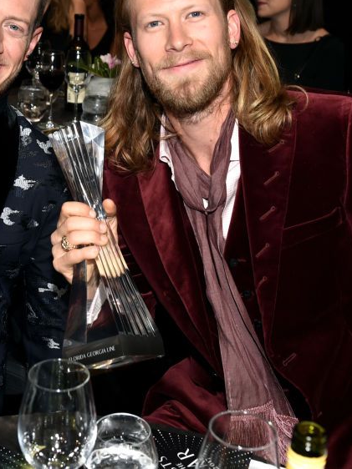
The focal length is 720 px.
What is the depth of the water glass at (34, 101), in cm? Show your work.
Endpoints: (33, 84), (33, 123)
Real size ≈ 17.1 cm
Size in pixels = 123 - 84 = 39 px
Depth = focal length × real size / size in pixels = 720 × 17.1 / 39 = 315.7 cm
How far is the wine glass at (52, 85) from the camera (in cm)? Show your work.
Endpoints: (50, 49), (50, 132)
Real size ≈ 36.7 cm
Size in pixels = 132 - 49 = 83 px
Depth = focal length × real size / size in pixels = 720 × 36.7 / 83 = 318.4 cm
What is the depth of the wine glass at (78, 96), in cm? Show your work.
Endpoints: (82, 68), (73, 119)
Real size ≈ 24.2 cm
Size in pixels = √((82 - 73)² + (119 - 68)²) = 52 px
Depth = focal length × real size / size in pixels = 720 × 24.2 / 52 = 335.1 cm
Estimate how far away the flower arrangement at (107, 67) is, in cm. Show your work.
Endpoints: (90, 66), (120, 66)
Real size ≈ 13.7 cm
Size in pixels = 120 - 90 = 30 px
Depth = focal length × real size / size in pixels = 720 × 13.7 / 30 = 328.8 cm
